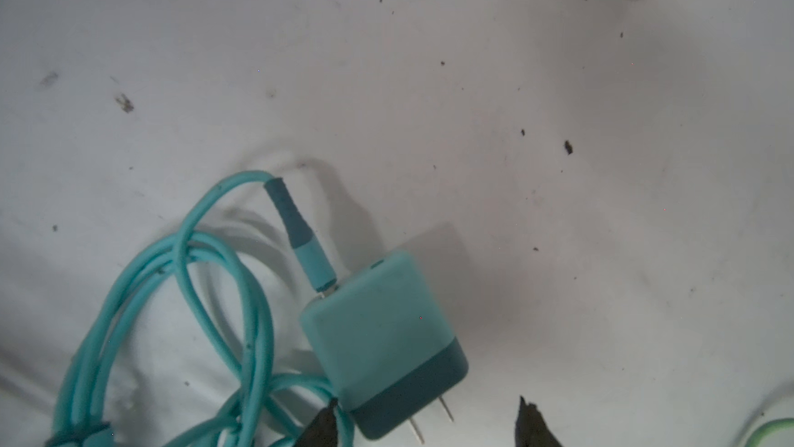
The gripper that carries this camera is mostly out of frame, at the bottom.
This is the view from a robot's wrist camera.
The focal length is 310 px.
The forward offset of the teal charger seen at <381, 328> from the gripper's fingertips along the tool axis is 1.7 centimetres.
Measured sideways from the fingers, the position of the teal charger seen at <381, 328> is 1.3 centimetres left.
